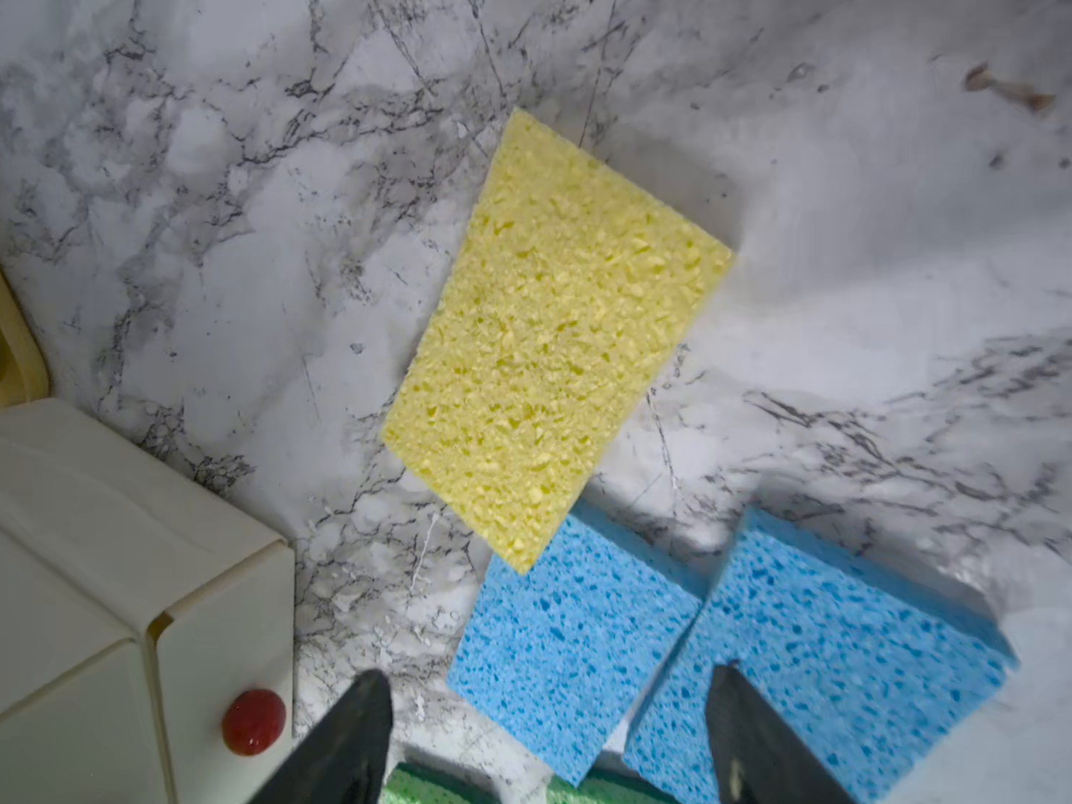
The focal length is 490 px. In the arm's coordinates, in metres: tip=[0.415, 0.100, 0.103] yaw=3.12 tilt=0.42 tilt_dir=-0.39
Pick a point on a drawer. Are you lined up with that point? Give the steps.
Drawer: pixel (61, 765)
Spot straight below the gripper: (653, 496)
Gap right in the picture ~ -0.205 m
Gap up in the picture ~ -0.102 m
Picture right, in the arm's axes = (cos(yaw), sin(yaw)) = (cos(3.12), sin(3.12)) = (-1.000, 0.022)
Picture up, in the arm's axes = (-sin(yaw), cos(yaw)) = (-0.022, -1.000)
Move = gap right * picture right + gap up * picture up = -0.205 * (-1.000, 0.022) + (-0.102) * (-0.022, -1.000) = (0.207, 0.097) m
Goal = tip + move = (0.415, 0.100) + (0.207, 0.097) = (0.622, 0.197) m
Distance to move = sqrt(0.207**2 + 0.097**2) = 0.229 m
Lined up (within 0.02 m)? 0.229 >= 0.02, so no
